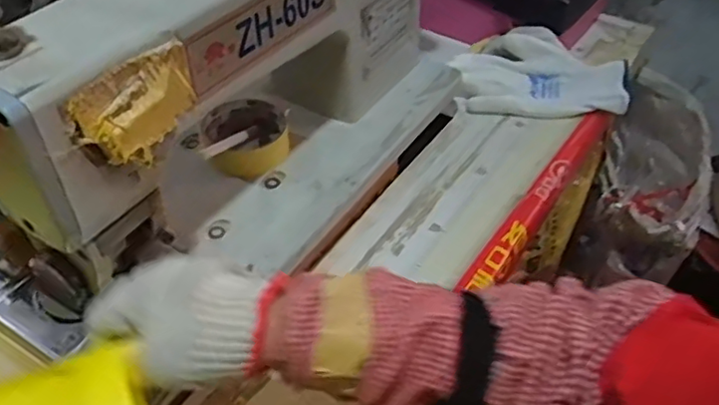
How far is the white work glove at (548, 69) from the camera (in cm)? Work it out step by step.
Opposite edges: (448, 65), (625, 65)
Actual span ≈ 21.3 cm
Apparent span = 625 - 448 = 177 px
Focal length ≈ 640 px
Depth = focal length × actual span / apparent span = 640 × 21.3 / 177 = 77.0 cm
